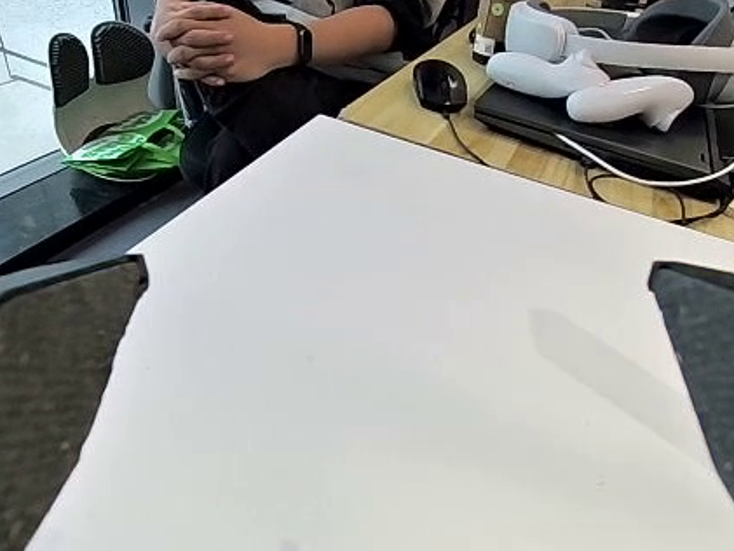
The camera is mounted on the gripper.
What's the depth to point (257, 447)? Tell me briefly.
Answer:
Around 25.3 cm.
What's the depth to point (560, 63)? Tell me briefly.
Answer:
Around 56.6 cm.
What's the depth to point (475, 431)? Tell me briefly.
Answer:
Around 26.8 cm.
